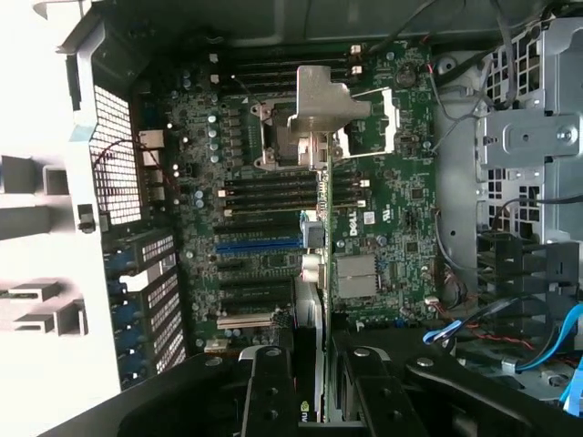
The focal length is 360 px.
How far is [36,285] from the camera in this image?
15.47 inches

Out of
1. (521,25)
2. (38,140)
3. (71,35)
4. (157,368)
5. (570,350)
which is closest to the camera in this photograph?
(71,35)

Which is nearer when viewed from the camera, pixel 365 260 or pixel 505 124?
pixel 505 124

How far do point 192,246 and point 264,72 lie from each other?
0.199 meters

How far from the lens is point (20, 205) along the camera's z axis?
395 millimetres

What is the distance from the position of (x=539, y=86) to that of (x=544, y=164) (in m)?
0.068

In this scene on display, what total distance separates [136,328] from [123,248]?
64 mm

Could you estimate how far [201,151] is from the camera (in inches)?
14.91

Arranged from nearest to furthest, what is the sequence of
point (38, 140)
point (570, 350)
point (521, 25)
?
point (570, 350) < point (521, 25) < point (38, 140)

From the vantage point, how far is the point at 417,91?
0.379 m

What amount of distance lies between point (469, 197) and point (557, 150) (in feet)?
0.352

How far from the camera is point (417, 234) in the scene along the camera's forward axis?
15.51 inches

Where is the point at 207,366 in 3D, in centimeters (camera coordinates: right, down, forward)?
(-2.3, 3.9, 9.8)

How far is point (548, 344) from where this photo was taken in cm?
31.5

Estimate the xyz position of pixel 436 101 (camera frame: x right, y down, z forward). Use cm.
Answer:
(15.8, -13.1, 38.4)

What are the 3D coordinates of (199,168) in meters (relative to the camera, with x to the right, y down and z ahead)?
(-0.096, -0.058, 0.381)

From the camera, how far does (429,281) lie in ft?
1.309

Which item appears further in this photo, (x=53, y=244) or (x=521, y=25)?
(x=53, y=244)

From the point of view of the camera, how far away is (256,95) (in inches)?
14.71

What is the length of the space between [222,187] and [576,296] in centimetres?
34.7

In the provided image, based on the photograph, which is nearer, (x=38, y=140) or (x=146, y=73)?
(x=146, y=73)

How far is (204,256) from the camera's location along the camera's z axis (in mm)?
390

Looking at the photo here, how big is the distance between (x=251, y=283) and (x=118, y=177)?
0.172m
